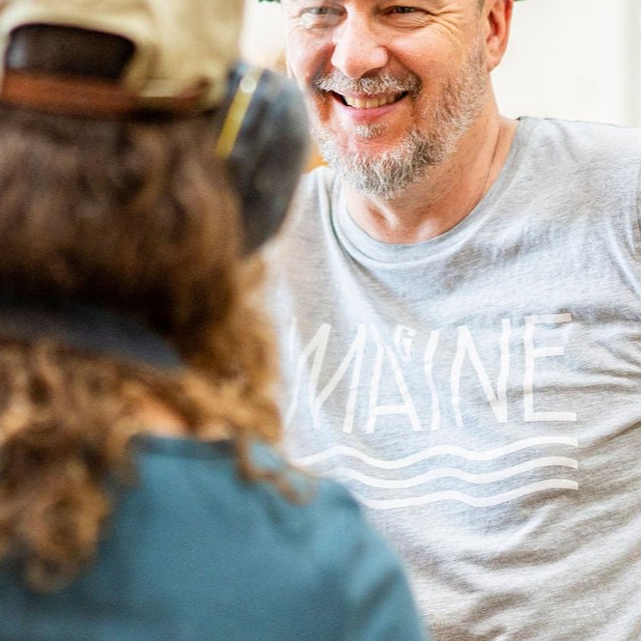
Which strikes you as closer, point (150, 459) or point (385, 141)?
point (150, 459)

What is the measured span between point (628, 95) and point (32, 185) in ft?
16.2

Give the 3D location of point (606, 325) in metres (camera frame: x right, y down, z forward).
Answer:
(0.28, 0.00, 1.61)

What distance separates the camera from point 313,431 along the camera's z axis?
5.45 feet

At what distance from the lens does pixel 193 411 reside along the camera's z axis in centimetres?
91

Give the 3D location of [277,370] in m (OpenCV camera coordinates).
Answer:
(-0.03, 0.03, 1.02)

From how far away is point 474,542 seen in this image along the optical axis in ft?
5.12

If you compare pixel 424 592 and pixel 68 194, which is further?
pixel 424 592

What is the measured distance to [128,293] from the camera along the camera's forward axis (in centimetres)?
90

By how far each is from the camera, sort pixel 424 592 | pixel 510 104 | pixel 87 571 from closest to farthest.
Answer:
1. pixel 87 571
2. pixel 424 592
3. pixel 510 104

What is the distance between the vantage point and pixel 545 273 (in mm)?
1638

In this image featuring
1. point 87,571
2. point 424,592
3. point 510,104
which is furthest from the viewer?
point 510,104

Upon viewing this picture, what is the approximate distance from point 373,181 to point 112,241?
82 cm

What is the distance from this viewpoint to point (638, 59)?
5.62 m

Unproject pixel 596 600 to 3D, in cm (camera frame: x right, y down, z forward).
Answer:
(26, 26, 156)

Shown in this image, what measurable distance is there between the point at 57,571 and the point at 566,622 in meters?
0.80

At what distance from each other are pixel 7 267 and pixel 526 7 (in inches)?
197

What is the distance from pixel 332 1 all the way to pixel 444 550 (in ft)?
1.89

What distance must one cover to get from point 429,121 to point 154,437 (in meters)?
0.86

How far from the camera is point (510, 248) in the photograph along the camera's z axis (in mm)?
1656

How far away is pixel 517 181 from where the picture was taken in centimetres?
169

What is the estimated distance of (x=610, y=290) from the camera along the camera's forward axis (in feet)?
5.27

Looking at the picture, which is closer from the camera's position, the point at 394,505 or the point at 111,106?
the point at 111,106
